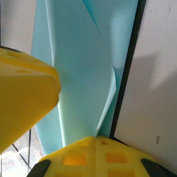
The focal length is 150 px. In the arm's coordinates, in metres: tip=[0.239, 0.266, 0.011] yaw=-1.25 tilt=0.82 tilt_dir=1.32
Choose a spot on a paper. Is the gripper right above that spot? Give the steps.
Paper: at (84, 74)
Spot straight below the gripper: (97, 142)
Offset right in the image: about -0.004 m
Offset up in the image: about 0.045 m
Image right, in the arm's axes = (cos(yaw), sin(yaw)) = (cos(-1.25), sin(-1.25)) = (0.315, -0.949)
Image up, in the arm's axes = (-sin(yaw), cos(yaw)) = (0.949, 0.315)
Move = offset right * image right + offset up * image up = -0.004 * (0.315, -0.949) + 0.045 * (0.949, 0.315) = (0.041, 0.018) m
Goal = tip + move = (0.239, 0.266) + (0.041, 0.018) = (0.280, 0.284) m
Length of the move = sqrt(0.041^2 + 0.018^2) = 0.045 m
Lined up (within 0.02 m)? 0.045 >= 0.02, so no
